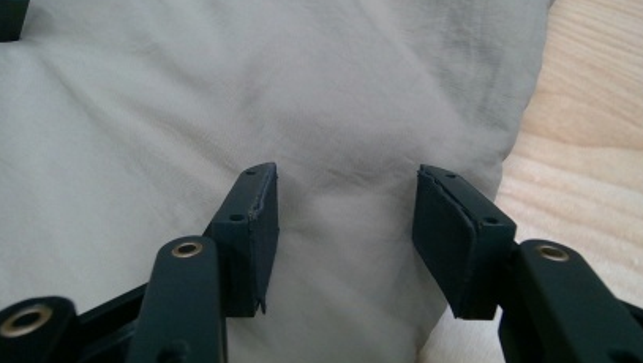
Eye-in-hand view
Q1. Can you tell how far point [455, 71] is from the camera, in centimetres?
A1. 12.6 cm.

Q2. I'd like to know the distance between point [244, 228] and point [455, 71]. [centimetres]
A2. Best guess: 9.9 cm.

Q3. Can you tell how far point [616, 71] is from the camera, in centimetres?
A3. It's 14.2 cm away.

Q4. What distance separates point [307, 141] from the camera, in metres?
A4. It's about 0.106 m away.

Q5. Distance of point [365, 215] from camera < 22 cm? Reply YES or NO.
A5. YES

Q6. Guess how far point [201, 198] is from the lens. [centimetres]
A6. That's 9.9 cm.

